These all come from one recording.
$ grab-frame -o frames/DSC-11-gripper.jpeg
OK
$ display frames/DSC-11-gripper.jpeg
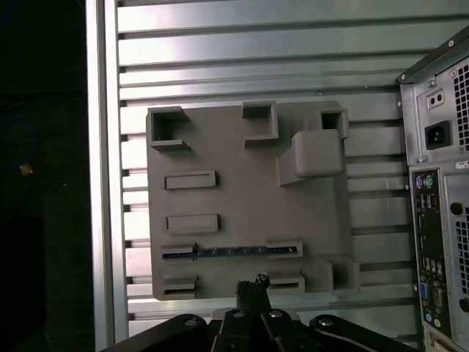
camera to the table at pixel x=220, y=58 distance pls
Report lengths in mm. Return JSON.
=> {"answer_mm": 332}
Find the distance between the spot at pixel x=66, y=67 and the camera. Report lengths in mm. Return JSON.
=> {"answer_mm": 1182}
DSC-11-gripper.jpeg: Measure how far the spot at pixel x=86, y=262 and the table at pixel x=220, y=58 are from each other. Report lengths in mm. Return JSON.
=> {"answer_mm": 1073}
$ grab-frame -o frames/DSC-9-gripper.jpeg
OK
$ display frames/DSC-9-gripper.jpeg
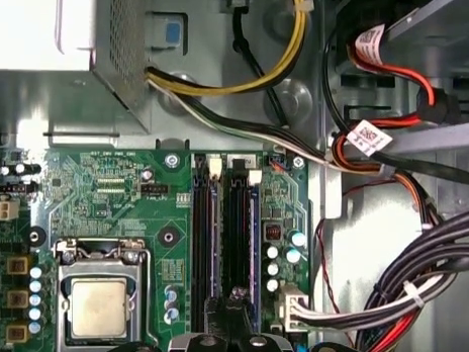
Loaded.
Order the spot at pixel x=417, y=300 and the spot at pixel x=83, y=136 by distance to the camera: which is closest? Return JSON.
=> {"answer": "spot at pixel x=417, y=300"}
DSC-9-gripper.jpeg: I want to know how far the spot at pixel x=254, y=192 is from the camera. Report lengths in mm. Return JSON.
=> {"answer_mm": 221}
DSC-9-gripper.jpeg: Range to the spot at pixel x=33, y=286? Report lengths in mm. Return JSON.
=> {"answer_mm": 210}
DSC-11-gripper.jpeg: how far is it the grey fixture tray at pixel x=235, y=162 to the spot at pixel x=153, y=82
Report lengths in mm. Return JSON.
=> {"answer_mm": 133}
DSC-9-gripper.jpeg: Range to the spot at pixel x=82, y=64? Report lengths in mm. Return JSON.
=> {"answer_mm": 84}
